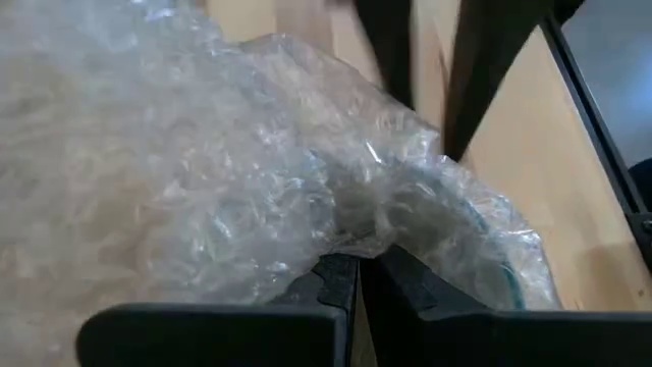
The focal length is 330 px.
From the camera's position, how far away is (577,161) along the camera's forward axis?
212 mm

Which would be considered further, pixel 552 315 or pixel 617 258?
pixel 617 258

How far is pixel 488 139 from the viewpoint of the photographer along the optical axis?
21.4 cm

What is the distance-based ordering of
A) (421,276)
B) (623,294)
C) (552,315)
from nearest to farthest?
(552,315), (421,276), (623,294)

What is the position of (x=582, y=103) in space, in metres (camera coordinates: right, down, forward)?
(0.180, -0.060, 0.231)

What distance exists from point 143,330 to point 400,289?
47 millimetres

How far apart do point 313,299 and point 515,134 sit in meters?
0.21

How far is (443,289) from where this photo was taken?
6.5 centimetres

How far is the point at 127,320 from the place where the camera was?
3.6 cm

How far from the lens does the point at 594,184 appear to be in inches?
8.15

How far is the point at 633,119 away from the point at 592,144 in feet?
0.14

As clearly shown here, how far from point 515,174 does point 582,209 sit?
0.144ft

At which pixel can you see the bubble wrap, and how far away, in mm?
[356,240], 93 mm

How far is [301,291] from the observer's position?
0.07m

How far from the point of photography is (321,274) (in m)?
0.07

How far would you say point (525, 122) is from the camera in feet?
0.73

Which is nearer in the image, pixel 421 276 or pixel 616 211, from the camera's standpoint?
pixel 421 276

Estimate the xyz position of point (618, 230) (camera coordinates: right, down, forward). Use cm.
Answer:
(17.5, 2.6, 19.6)
